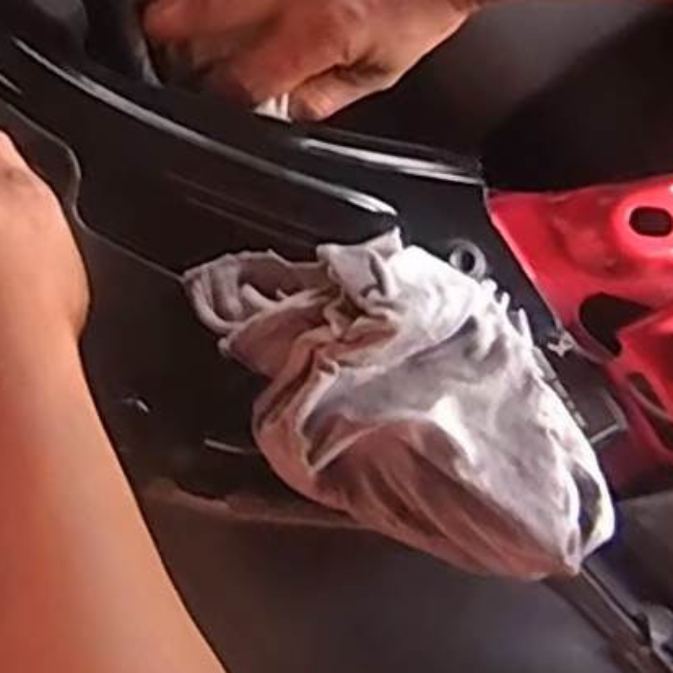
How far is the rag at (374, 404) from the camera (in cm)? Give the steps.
Opposite edges: (187, 273), (609, 539)
Physical size ≈ 17.5 cm
Size in the image = √((609 - 187)² + (539 - 273)²) = 499 px
Focal length ≈ 990 px
Distance = focal length · physical size / size in the image = 990 · 17.5 / 499 = 34.7 cm
